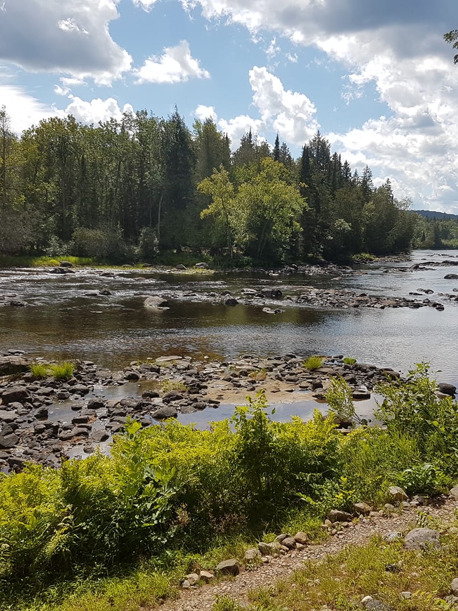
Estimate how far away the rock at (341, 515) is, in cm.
690.2
